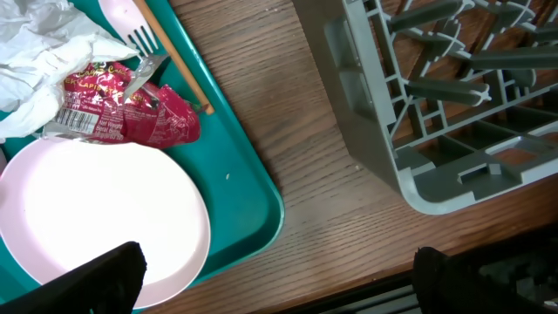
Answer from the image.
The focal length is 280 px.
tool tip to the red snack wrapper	183 millimetres
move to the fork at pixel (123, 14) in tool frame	Left 120 millimetres, then up 76 millimetres, then forward 172 millimetres
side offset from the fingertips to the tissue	Left 153 millimetres
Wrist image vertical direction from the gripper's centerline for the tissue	Up
